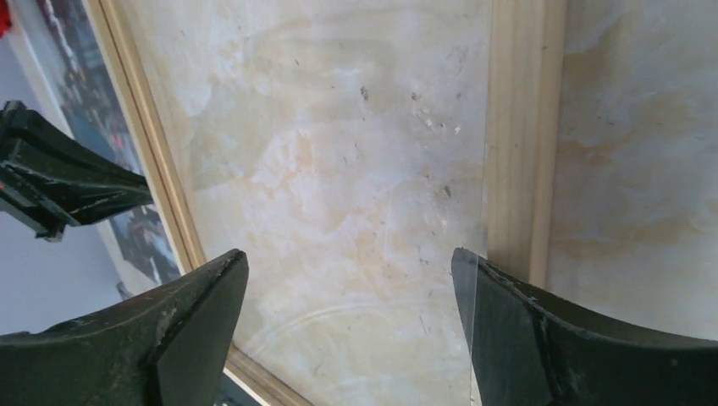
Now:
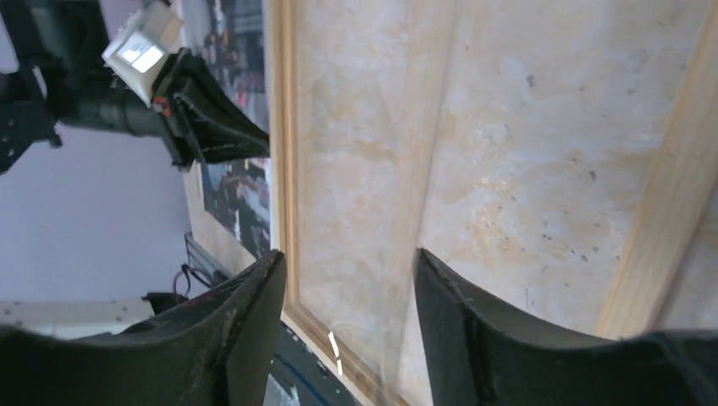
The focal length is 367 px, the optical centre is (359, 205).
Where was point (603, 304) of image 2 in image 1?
hidden
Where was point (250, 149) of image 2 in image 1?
[130, 198]
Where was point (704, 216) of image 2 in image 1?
[558, 226]
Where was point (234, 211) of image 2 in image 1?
[149, 258]
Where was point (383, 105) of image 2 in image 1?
[242, 134]
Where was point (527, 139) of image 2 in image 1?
[378, 157]
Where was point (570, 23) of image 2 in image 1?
[383, 23]
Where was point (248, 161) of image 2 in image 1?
[144, 207]
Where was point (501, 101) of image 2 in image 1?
[344, 119]
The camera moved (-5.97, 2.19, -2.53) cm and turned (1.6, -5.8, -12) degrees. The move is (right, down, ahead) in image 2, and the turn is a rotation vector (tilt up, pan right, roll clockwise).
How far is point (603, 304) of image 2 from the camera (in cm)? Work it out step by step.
Same point in image 1: hidden, so can't triangulate
Depth by eye ≈ 18.1 cm
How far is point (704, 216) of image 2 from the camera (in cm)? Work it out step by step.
Same point in image 1: (558, 226)
Lens distortion: small
With the camera's turn undone = (558, 226) rotated by (-1.6, 5.8, 12) degrees = (599, 286)
Disparity in x = 599 − 704 = -105 px
Pixels from centre = 599 − 359 = 240 px
Depth = (focal length × move right − pixels from centre × move ahead) ÷ disparity = (367 × (-5.97) − 240 × (-2.53)) ÷ (-105) = (-2190.99 − (-607.2)) ÷ (-105) = -1583.79 ÷ (-105) = 15.1 cm
